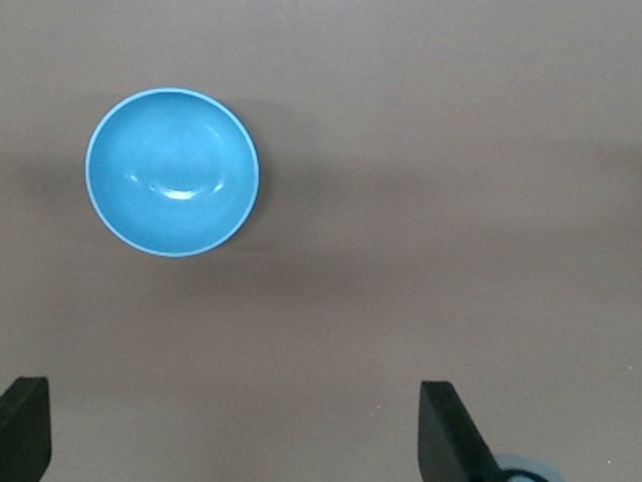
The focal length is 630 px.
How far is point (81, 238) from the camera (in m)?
0.56
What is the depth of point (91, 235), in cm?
55.5
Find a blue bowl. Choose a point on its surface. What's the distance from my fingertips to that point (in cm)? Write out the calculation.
Where the fingertips would meet: at (237, 394), depth ≈ 16.4 cm
Blue bowl: at (172, 175), depth ≈ 53.5 cm
Ahead = object depth - fingertip depth = 53.5 - 16.4 = 37.1 cm
Right of the fingertips ≈ -7.9 cm
Down from the fingertips ≈ -4.7 cm
Total distance = √(ahead² + right² + down²) = √(37.1² + (-7.9)² + (-4.7)²) = 38.2 cm
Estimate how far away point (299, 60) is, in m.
0.53
